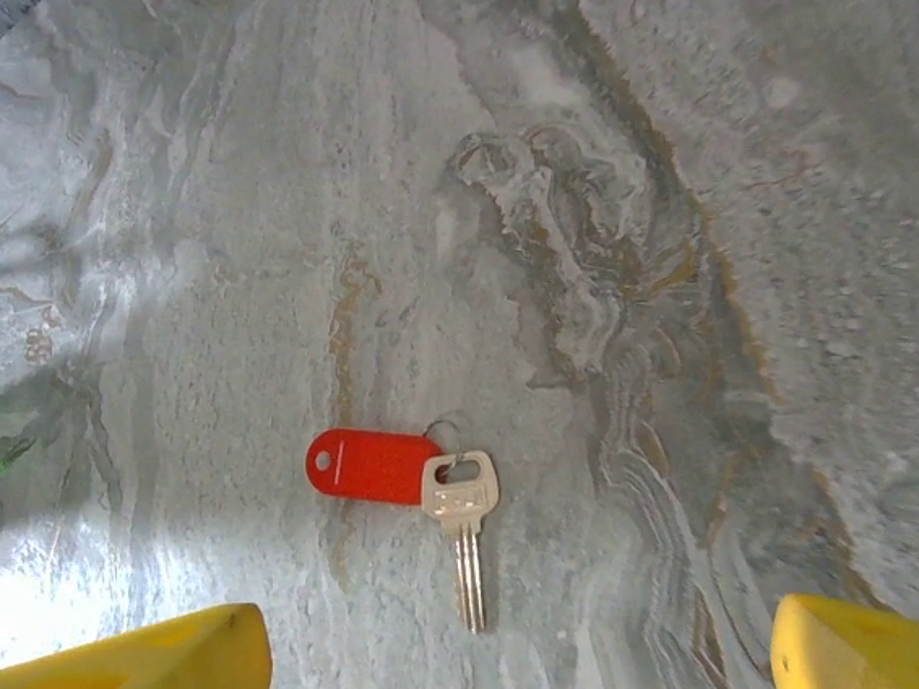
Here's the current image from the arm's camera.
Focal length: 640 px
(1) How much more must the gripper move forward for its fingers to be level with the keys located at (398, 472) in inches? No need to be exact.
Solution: Approx. 4 inches
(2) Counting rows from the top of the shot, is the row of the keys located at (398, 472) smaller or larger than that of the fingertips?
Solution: Smaller
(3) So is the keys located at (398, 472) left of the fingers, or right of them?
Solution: Left
